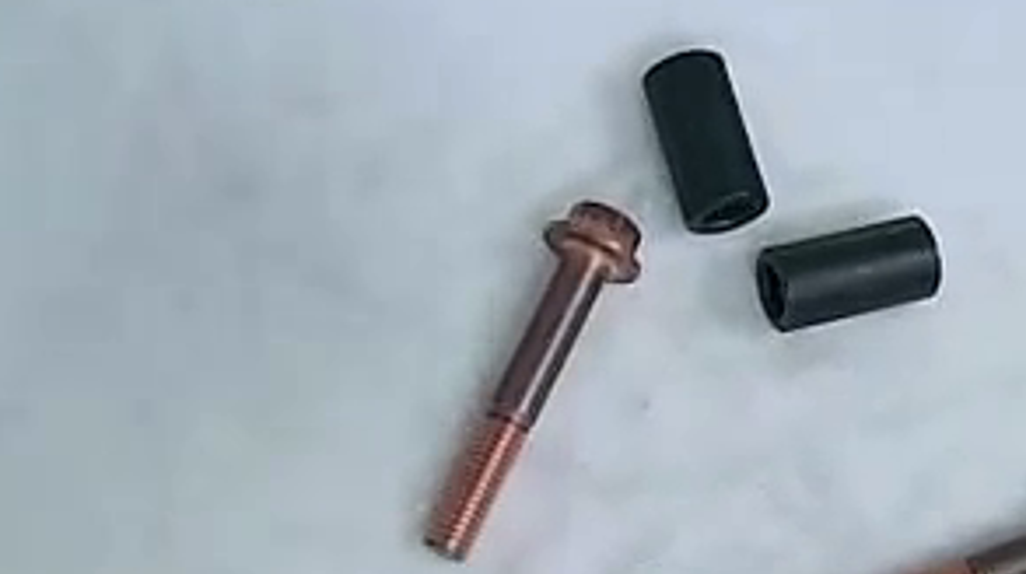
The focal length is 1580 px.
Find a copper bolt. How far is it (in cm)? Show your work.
Position in the image: (597, 243)
Endpoints: (472, 548), (609, 207)
Span in pixels = √((609 - 472)² + (548 - 207)²) = 367 px
True span ≈ 7.1 cm
Distance from the camera = focal length · true span / span in pixels = 1580 · 7.1 / 367 = 30.6 cm
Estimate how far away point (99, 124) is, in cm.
30.5
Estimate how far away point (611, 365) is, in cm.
31.4
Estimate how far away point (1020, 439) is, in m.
0.331
